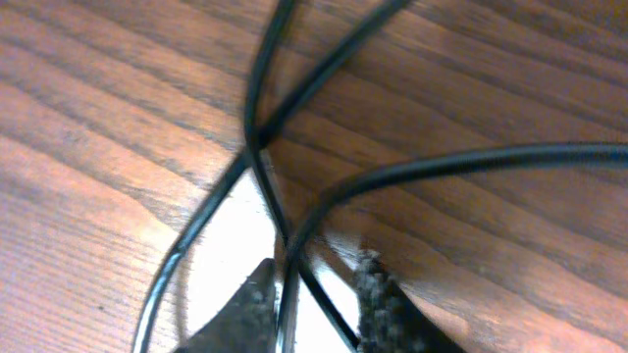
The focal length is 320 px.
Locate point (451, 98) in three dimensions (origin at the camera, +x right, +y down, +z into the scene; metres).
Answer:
(0.036, -0.020, 0.082)

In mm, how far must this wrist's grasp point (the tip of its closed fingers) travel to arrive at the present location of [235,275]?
26

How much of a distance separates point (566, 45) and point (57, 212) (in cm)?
15.9

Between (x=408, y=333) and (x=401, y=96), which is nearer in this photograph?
(x=408, y=333)

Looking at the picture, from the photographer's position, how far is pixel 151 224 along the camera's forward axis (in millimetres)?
104

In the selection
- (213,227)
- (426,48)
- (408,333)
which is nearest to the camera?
(408,333)

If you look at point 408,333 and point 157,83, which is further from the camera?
point 157,83

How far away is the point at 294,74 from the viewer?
8.6cm

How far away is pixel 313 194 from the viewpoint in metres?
0.09

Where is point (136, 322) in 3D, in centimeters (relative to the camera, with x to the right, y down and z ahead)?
(-6.4, 5.4, 11.6)

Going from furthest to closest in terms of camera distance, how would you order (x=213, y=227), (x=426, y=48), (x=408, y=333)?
(x=213, y=227), (x=426, y=48), (x=408, y=333)

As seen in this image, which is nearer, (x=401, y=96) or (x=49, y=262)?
(x=401, y=96)

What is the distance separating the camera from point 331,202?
93 millimetres

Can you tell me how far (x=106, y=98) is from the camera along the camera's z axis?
9.6cm

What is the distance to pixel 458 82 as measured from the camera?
0.08 metres

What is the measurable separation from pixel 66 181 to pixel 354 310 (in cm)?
10.4

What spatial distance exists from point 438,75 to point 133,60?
8.5 cm

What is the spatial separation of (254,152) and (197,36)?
0.116 ft

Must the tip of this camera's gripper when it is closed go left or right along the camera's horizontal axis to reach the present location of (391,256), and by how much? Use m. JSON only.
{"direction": "right", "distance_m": 0.024}

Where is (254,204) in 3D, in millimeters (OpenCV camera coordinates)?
(-17, 9, 97)

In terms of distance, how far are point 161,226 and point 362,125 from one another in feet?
0.24

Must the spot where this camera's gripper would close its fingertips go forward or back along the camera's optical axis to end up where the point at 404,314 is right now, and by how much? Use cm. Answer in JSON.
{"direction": "back", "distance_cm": 3.3}

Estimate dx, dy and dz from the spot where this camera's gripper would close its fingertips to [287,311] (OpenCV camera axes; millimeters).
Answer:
(-8, 9, 8)

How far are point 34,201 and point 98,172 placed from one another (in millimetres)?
29

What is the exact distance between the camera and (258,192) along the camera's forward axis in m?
0.10

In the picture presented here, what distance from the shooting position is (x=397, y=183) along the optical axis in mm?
89

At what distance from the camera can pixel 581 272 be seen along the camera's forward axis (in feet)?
0.29
